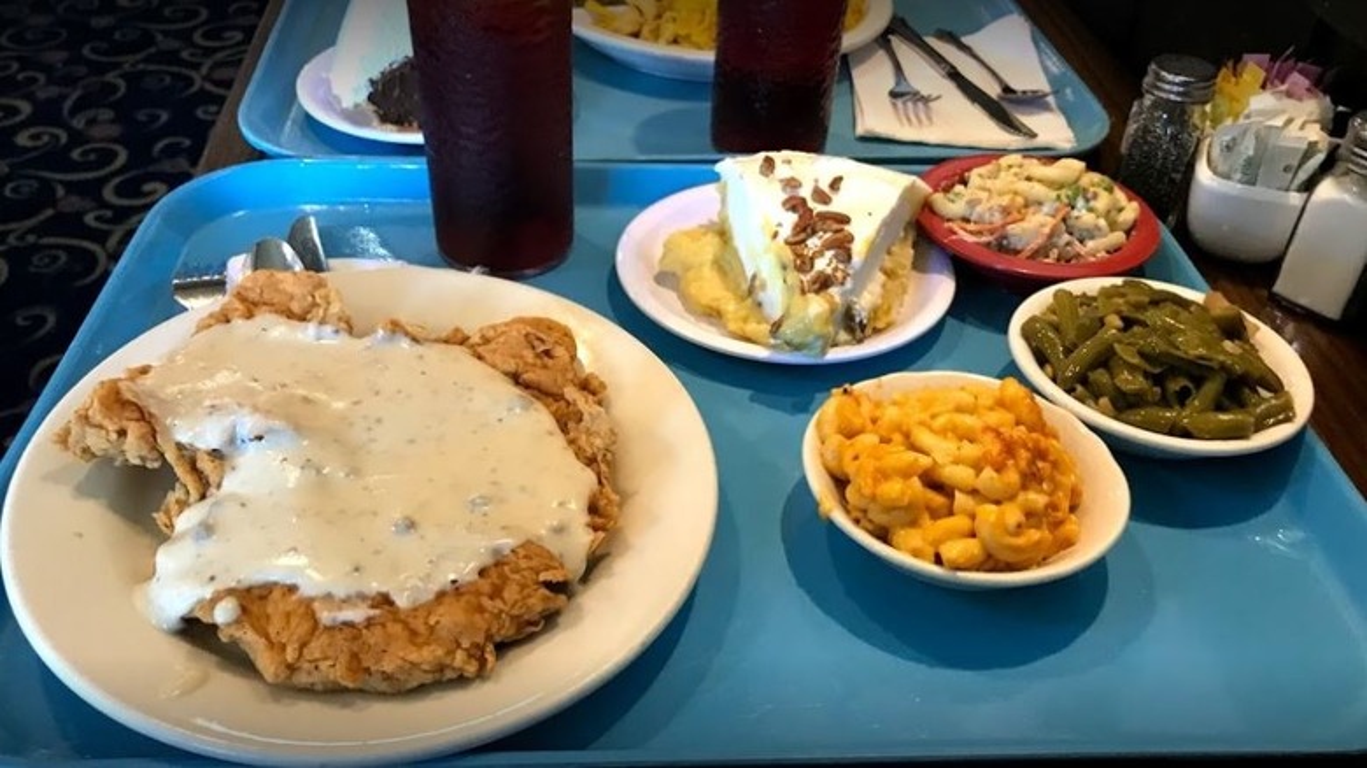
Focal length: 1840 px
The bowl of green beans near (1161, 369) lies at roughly 80.5 centimeters from the camera.
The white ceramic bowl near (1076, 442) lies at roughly 76.2 centimeters from the camera.
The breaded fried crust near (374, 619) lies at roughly 65.3 centimeters from the camera.
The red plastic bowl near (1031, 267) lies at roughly 88.3 centimeters from the camera.
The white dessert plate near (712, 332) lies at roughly 84.9 centimeters from the camera.
